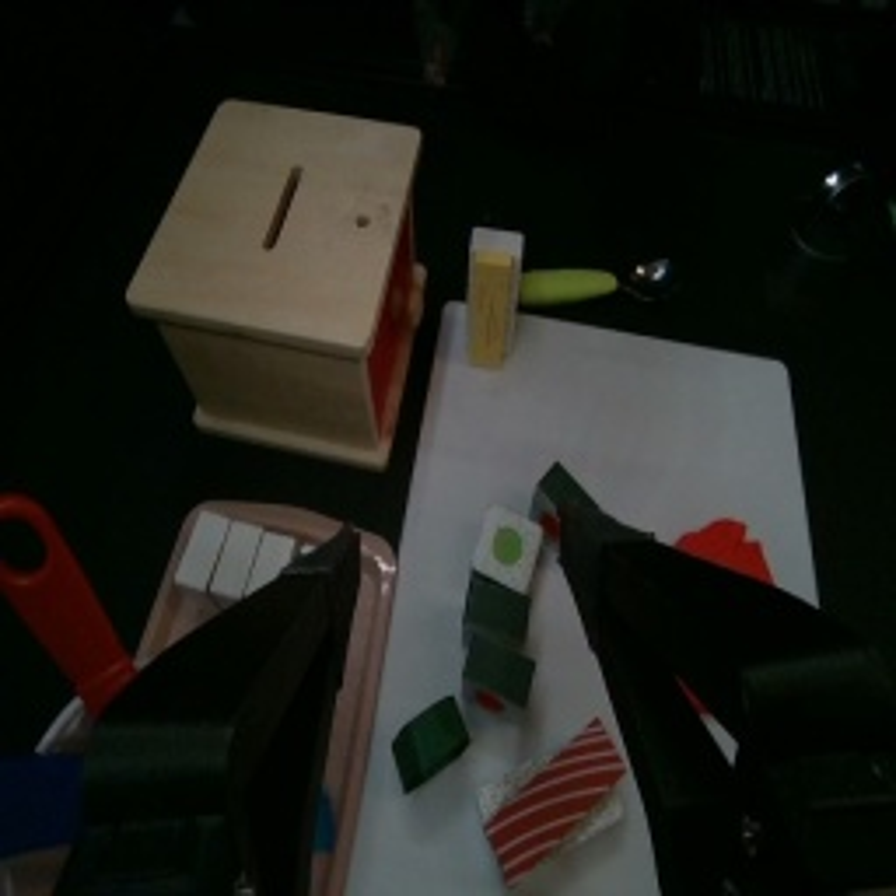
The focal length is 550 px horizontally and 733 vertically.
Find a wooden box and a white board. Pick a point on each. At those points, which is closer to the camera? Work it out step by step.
Wooden box: at (281, 274), depth ≈ 31.2 cm
White board: at (670, 439), depth ≈ 38.2 cm
Depths: 31.2 < 38.2
Closer: wooden box
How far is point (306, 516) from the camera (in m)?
0.357
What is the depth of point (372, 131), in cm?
35.7
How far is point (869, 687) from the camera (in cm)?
7.2
